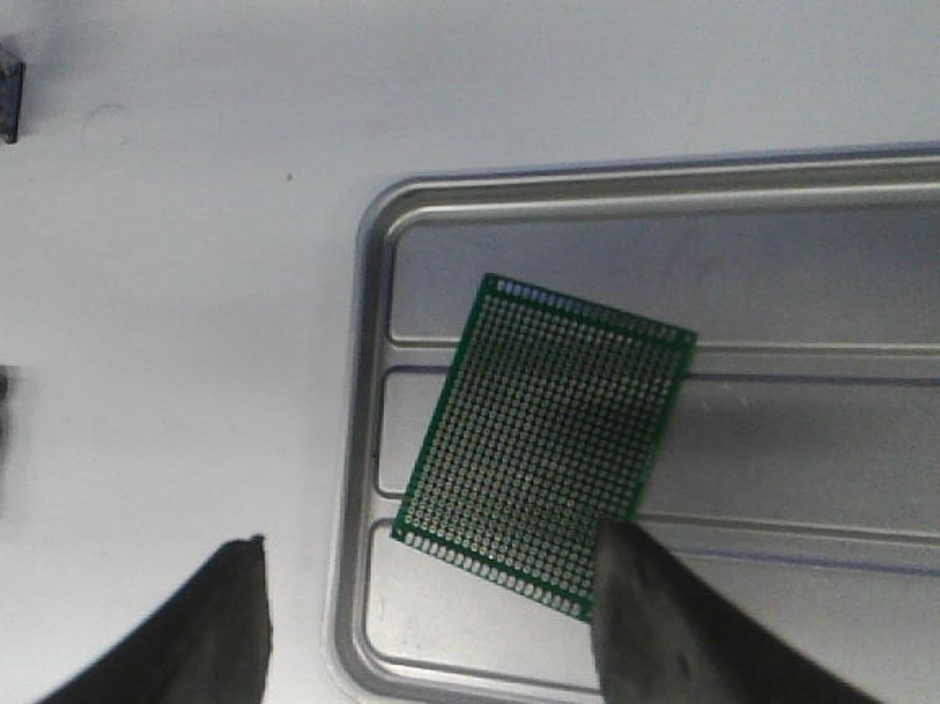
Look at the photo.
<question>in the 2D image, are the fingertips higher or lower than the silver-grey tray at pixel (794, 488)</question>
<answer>lower</answer>
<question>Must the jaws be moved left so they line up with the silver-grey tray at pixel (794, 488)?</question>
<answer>no</answer>
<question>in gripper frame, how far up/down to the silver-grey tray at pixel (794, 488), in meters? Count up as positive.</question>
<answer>-0.025</answer>
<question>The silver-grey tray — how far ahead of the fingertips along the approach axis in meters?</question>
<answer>0.074</answer>
